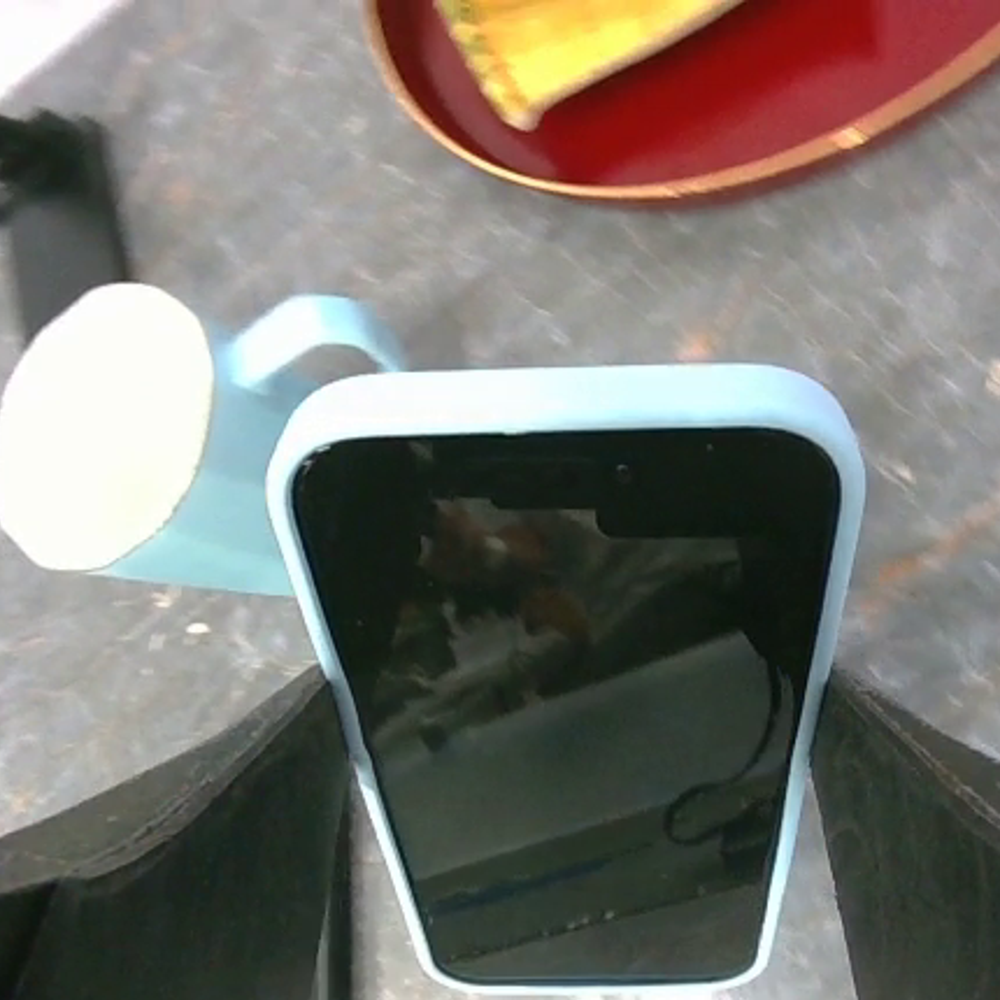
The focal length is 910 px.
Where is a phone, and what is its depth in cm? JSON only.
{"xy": [570, 575], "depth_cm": 12.1}
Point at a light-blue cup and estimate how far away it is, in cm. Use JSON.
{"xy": [143, 419], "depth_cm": 24.8}
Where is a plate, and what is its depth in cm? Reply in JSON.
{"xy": [782, 87], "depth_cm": 30.4}
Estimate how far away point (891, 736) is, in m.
0.11
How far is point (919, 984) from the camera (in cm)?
9.9
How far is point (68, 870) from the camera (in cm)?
7.2
